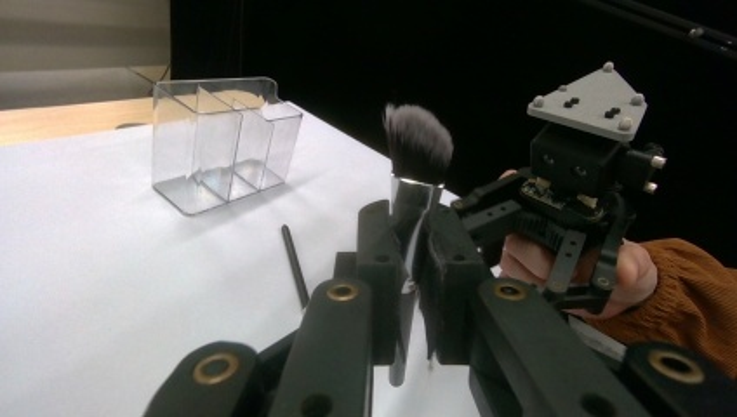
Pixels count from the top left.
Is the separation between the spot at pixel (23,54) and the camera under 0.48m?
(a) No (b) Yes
(a) No

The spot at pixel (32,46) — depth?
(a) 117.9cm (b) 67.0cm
(a) 117.9cm

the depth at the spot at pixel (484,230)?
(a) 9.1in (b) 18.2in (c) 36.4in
(a) 9.1in

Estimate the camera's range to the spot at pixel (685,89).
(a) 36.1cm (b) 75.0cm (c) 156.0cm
(b) 75.0cm

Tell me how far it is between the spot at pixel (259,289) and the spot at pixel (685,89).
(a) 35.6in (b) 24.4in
(a) 35.6in

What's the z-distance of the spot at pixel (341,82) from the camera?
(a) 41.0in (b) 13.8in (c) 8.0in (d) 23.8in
(a) 41.0in

